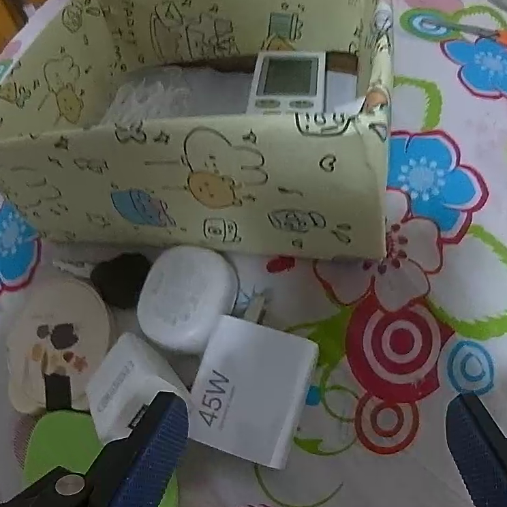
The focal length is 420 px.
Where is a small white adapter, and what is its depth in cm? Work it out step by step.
Position in the image: (252, 381)
Edge pixels: (231, 453), (268, 328)
Apparent size = √((268 - 231)² + (453 - 328)²) = 130 px
Actual size ≈ 5.4 cm
Distance = focal length × actual size / apparent size = 420 × 5.4 / 130 = 17.4 cm
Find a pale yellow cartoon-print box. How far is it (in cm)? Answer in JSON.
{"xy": [259, 185], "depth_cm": 14.8}
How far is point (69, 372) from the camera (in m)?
0.19
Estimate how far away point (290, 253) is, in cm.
20.2
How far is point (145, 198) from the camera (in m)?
0.17
